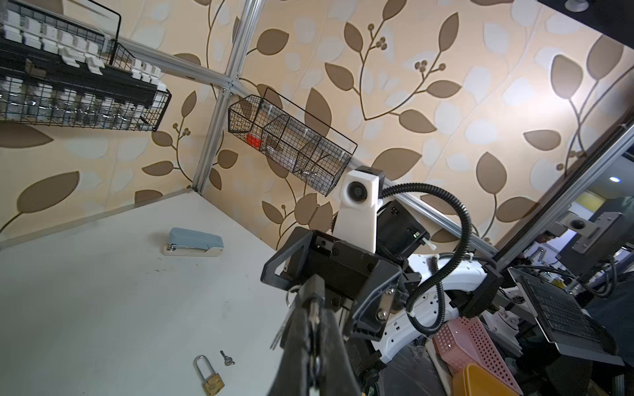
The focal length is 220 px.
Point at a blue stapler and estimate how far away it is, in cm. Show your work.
Position in the image: (190, 242)
Edges: (192, 255), (193, 230)
Span in the image = √((193 − 192)² + (255 − 230)²) = 25 px
True span ≈ 7.1 cm
Distance = focal length × true span / span in the image = 220 × 7.1 / 25 = 62.5 cm
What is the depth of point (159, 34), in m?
0.523
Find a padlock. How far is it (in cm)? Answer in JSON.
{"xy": [214, 378], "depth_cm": 42.7}
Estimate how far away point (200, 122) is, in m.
0.776
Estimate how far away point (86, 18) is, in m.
0.401
